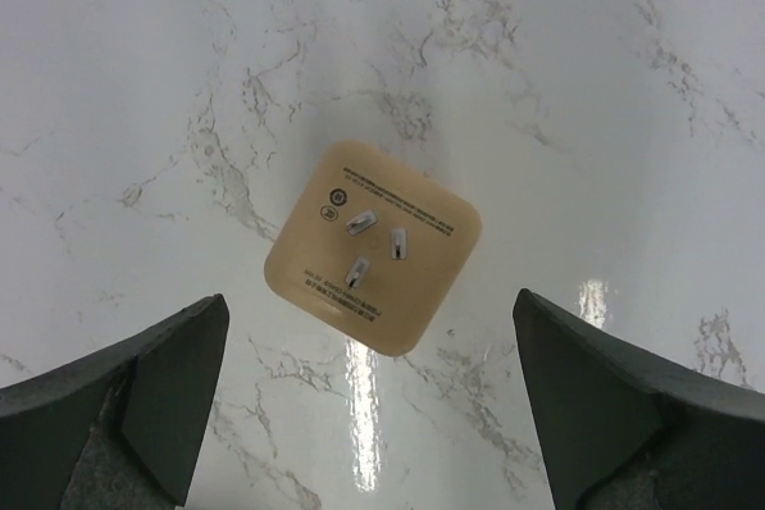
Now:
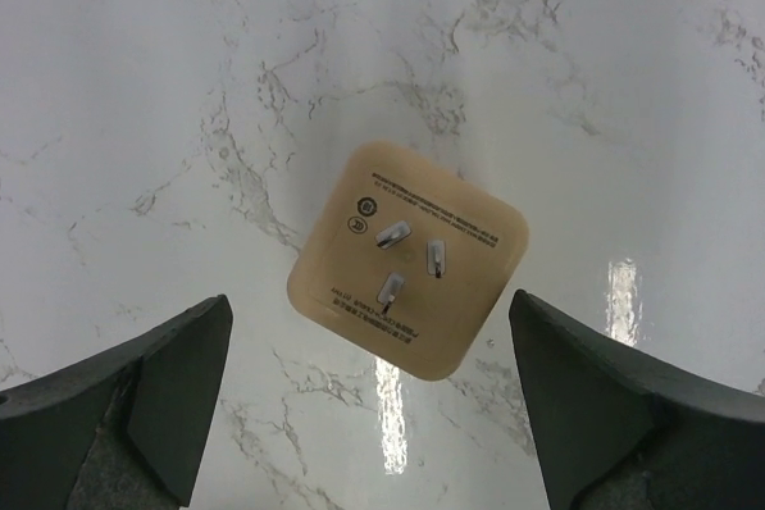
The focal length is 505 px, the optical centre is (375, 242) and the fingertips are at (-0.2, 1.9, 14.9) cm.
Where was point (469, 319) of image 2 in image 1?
[427, 298]
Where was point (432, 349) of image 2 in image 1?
[394, 326]
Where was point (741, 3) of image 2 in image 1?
[672, 33]
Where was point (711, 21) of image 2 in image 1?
[647, 48]
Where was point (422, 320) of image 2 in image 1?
[385, 301]
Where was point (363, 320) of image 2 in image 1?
[332, 300]
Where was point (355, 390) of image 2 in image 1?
[325, 376]
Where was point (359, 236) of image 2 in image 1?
[330, 223]
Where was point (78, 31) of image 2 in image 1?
[75, 32]
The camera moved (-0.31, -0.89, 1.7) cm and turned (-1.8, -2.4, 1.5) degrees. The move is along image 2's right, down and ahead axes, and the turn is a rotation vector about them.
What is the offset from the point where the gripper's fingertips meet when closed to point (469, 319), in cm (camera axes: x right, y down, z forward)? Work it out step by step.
Match in image 1: (427, 298)
Lens distortion: small
Corrected for the turn = (427, 298) rotated by (1.8, 2.4, -1.5) degrees = (450, 281)
Parallax in y = 281 - 319 = -38 px
Pixels from centre = 281 - 242 = 39 px
Depth = (focal length * move down - pixels from centre * move ahead) / parallax = (505 * (-0.89) - 39 * 1.7) / (-38) = (-449.45 - 66.3) / (-38) = -515.75 / (-38) = 13.6 cm
Right of the camera = (x - centre x) * depth / focal length = (469 - 375) * 13.6 / 505 = 2.5 cm
Down from the camera = (y - centre y) * depth / focal length = (319 - 242) * 13.6 / 505 = 2.1 cm
From the fingertips = (right, down, depth) - fingertips = (2.5, 2.1, 13.6) - (-0.2, 1.9, 14.9) = (2.7, 0.2, -1.3) cm
Between the fingers? maybe
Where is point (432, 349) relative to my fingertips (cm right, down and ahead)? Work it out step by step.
Match in image 1: (394, 326)
Lens distortion: small
Corrected for the turn = (394, 326) rotated by (1.8, 2.4, -1.5) degrees = (417, 309)
Parallax in y = 309 - 349 = -40 px
Pixels from centre = 309 - 242 = 67 px
Depth = (focal length * move down - pixels from centre * move ahead) / parallax = (505 * (-0.89) - 67 * 1.7) / (-40) = (-449.45 - 113.9) / (-40) = -563.35 / (-40) = 14.1 cm
Right of the camera = (x - centre x) * depth / focal length = (432 - 375) * 14.1 / 505 = 1.6 cm
Down from the camera = (y - centre y) * depth / focal length = (349 - 242) * 14.1 / 505 = 3.0 cm
From the fingertips = (right, down, depth) - fingertips = (1.6, 3.0, 14.1) - (-0.2, 1.9, 14.9) = (1.8, 1.1, -0.8) cm
Between the fingers? yes
